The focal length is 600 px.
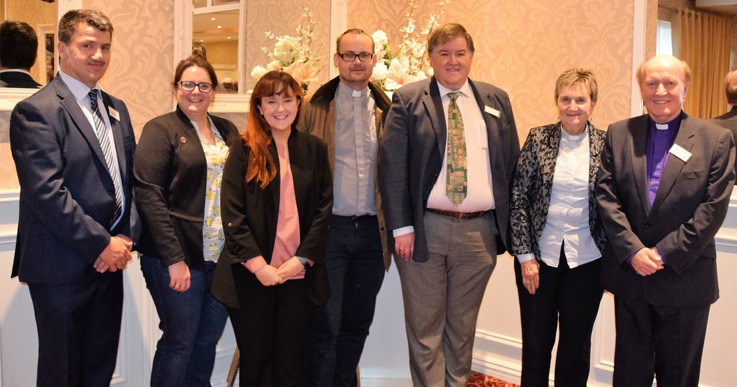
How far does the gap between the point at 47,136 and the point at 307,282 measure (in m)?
1.06

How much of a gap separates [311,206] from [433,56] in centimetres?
83

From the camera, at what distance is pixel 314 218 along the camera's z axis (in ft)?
7.85

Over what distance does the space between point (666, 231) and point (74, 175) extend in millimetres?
2173

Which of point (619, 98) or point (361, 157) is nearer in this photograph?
point (361, 157)

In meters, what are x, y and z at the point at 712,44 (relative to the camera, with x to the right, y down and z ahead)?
(1.68, -0.73, 2.93)

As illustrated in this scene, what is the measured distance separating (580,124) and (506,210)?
1.53 feet

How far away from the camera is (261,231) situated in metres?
2.29

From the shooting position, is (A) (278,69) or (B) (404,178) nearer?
(B) (404,178)

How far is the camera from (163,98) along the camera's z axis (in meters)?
2.83

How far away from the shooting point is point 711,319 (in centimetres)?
294

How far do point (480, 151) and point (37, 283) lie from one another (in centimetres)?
175

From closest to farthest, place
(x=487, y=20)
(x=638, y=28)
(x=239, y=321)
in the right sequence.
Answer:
(x=239, y=321) → (x=638, y=28) → (x=487, y=20)

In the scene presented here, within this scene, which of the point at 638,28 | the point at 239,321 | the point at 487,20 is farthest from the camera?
the point at 487,20

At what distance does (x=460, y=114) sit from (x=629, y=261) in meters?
0.89

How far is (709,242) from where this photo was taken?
2283mm

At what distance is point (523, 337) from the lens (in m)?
2.63

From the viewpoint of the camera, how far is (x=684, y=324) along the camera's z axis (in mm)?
2291

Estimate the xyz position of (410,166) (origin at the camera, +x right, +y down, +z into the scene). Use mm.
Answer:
(176, -113, 2531)

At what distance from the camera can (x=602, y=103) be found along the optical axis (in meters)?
3.20

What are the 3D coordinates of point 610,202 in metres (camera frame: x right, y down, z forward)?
(0.95, 0.04, 2.37)

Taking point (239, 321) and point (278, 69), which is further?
point (278, 69)

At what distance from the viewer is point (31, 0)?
2344mm
